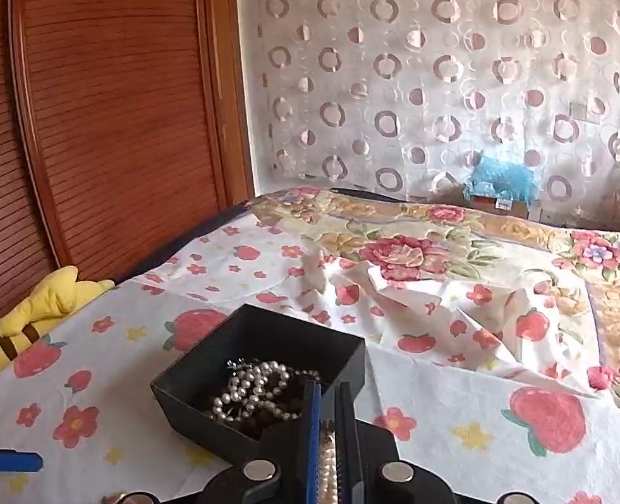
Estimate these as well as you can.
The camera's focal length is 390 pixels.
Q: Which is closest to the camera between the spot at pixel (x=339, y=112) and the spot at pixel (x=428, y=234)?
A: The spot at pixel (x=428, y=234)
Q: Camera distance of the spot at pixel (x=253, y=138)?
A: 2.40 m
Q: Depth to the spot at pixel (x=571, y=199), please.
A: 1.67 m
